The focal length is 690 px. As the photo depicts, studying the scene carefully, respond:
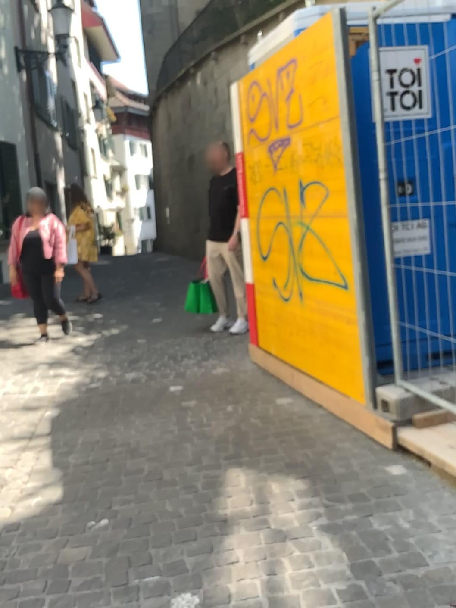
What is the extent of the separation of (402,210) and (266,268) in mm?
1065

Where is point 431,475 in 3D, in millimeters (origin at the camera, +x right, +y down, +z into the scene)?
(889, 751, 3029)

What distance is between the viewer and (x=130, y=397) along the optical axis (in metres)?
4.74

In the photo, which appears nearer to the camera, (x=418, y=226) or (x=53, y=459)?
(x=53, y=459)

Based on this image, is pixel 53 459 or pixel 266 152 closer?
pixel 53 459

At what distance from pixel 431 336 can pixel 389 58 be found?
1.76 m

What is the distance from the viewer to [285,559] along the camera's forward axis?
2.48 metres

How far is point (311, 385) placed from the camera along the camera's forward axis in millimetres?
4334

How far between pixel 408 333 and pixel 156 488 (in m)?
2.03

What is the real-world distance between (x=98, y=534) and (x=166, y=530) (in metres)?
0.28

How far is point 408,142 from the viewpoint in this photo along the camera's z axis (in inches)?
168

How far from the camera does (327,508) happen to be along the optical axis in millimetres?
2844

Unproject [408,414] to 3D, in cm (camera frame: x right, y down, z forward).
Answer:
(91, 55, 346)

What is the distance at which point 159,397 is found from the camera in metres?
4.66

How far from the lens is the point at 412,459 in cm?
324

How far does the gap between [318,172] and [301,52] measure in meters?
0.67

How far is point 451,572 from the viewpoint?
7.48 ft

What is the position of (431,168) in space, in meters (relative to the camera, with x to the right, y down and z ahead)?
(1.27, -0.84, 4.30)

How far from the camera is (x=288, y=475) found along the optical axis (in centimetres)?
322

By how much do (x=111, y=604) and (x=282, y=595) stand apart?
571 mm
